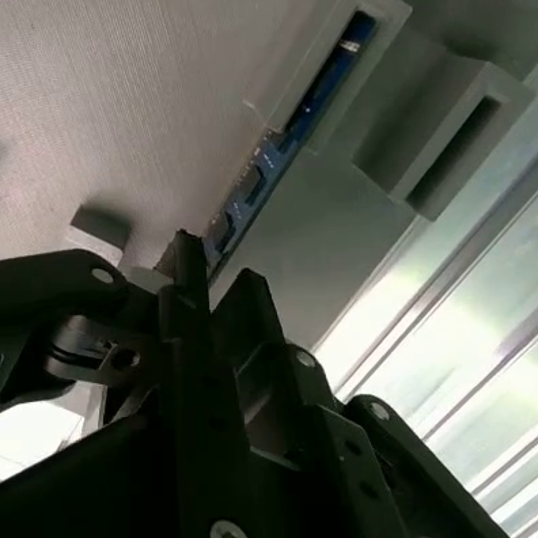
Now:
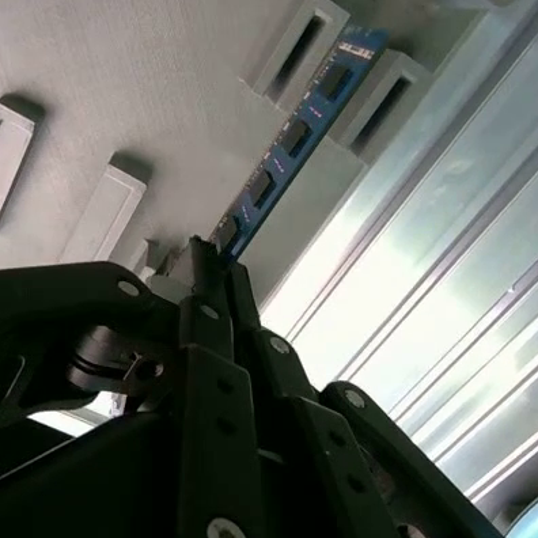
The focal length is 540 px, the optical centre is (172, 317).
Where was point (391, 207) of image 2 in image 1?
[455, 267]
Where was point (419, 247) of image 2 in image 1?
[495, 314]
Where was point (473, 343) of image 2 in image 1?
out of view
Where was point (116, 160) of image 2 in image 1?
[81, 218]
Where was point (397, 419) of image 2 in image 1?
hidden
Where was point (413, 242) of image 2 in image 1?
[489, 308]
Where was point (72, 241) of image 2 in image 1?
hidden
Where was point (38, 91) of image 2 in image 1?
out of view
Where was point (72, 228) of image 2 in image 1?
hidden
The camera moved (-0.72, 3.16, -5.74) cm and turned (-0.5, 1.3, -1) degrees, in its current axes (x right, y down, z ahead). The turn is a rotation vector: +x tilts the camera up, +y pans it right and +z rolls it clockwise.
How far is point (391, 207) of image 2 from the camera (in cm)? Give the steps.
Match in image 1: (455, 267)
Lens distortion: small
With the camera's turn undone = (455, 267) rotated by (0.5, -1.3, 1) degrees = (441, 268)
Parallax in y = 268 - 207 = 61 px
Pixels from centre = 268 - 317 = -49 px
Depth = (focal length · move down - pixels from centre · move ahead) / parallax = (540 · 3.16 - (-49) · (-5.74)) / 61 = (1706.4 - 281.26) / 61 = 1425.14 / 61 = 23.4 cm
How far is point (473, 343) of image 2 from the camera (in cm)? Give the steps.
Match in image 1: out of view, so can't triangulate
Depth by eye ≈ 26.5 cm
